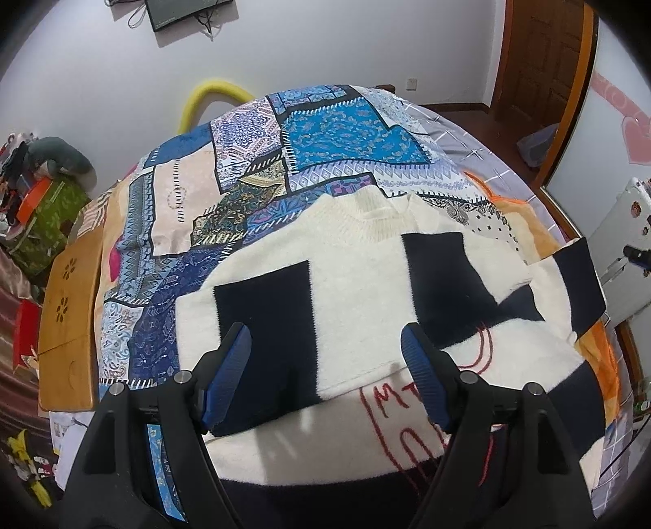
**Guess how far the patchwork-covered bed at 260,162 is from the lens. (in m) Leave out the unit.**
0.445

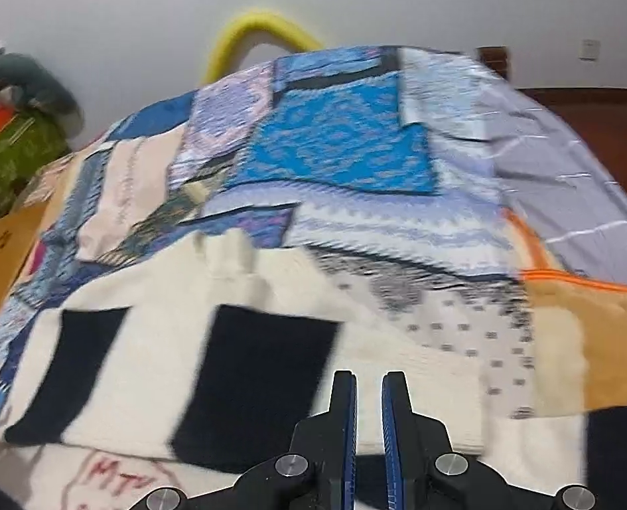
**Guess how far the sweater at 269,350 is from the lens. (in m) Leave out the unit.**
0.287

